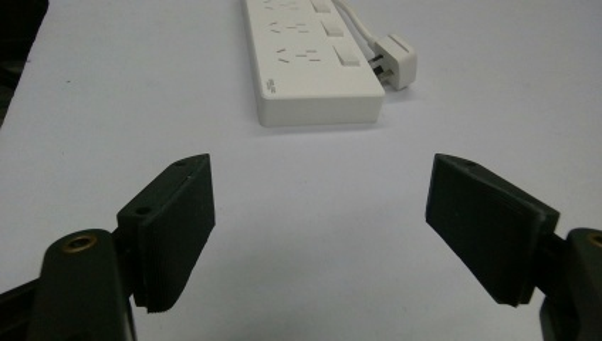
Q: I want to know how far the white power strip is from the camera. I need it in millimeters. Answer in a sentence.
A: Seen from the camera, the white power strip lies at a depth of 222mm.
